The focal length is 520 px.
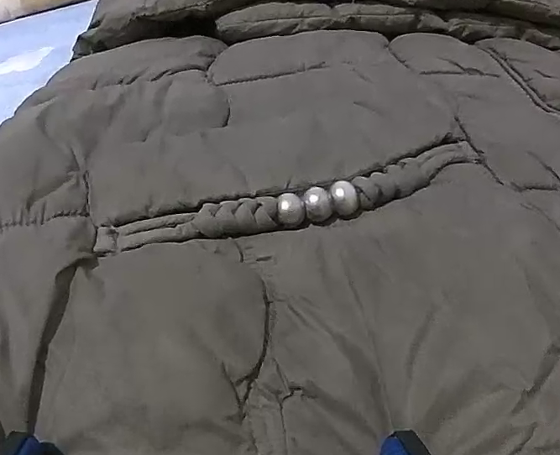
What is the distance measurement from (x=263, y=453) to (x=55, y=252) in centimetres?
8.6

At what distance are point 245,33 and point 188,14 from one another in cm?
3.7

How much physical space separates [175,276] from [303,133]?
79mm

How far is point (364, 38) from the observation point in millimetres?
274

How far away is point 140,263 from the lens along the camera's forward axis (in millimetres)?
146

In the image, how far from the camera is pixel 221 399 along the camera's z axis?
113 millimetres

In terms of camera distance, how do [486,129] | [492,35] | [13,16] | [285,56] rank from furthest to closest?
[13,16] > [492,35] > [285,56] > [486,129]

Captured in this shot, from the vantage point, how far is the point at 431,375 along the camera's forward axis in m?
0.112

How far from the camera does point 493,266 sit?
135 mm

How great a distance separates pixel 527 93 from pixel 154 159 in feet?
0.578

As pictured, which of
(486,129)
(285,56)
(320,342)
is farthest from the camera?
(285,56)

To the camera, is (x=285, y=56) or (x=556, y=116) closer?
(x=556, y=116)

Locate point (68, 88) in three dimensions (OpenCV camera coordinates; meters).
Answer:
(-0.101, -0.071, 0.233)

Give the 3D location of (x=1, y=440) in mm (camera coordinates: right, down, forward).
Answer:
(-62, 47, 96)

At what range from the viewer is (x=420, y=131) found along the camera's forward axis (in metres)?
0.188

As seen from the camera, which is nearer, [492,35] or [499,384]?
[499,384]

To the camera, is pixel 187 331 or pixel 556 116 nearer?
pixel 187 331

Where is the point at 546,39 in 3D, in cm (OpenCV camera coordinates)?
(17.8, -12.9, 29.5)

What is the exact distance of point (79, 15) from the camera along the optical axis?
58.1 cm

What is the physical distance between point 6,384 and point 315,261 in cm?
9.1

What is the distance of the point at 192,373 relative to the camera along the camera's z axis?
117mm

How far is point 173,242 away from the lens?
156 millimetres

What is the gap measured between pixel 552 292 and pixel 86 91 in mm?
208
